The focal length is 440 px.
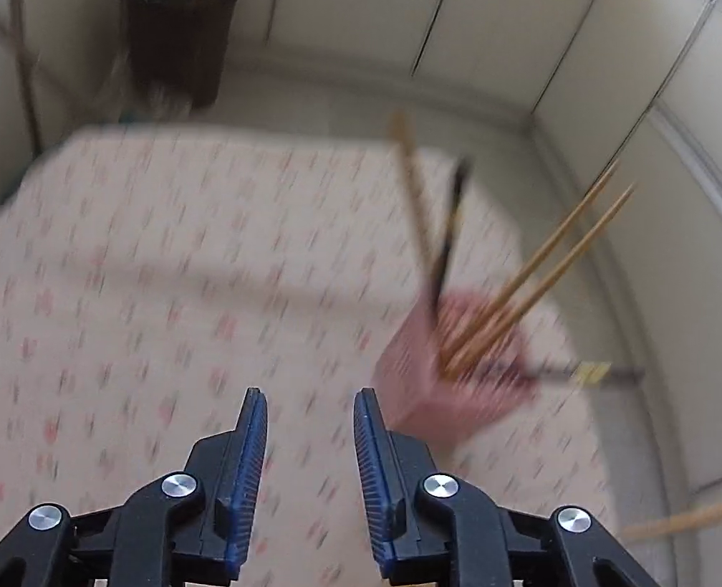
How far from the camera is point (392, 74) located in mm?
1111

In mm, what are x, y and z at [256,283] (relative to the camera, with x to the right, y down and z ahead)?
(-85, -8, 352)

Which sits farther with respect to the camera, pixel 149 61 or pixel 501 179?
pixel 501 179

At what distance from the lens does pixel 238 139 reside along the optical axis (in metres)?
0.46

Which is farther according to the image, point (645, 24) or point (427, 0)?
point (427, 0)

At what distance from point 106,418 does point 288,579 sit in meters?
0.16

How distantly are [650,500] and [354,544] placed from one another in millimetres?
727

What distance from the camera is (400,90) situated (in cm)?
115.8

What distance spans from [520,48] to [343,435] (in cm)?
116.4

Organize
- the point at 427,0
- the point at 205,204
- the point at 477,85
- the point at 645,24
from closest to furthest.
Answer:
the point at 205,204 < the point at 645,24 < the point at 427,0 < the point at 477,85

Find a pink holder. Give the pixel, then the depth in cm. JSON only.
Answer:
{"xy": [428, 379], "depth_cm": 23.8}

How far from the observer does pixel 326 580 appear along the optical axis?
0.797ft

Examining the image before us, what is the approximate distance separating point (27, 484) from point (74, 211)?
25.2 centimetres

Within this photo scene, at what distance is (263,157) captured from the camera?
447 mm

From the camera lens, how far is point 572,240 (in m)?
1.03

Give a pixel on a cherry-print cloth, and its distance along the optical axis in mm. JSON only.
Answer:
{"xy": [142, 329], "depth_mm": 305}

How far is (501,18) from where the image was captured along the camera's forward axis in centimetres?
96.2

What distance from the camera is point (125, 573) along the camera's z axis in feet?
0.16

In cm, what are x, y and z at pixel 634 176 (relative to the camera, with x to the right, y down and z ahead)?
(61.8, -25.6, 82.8)
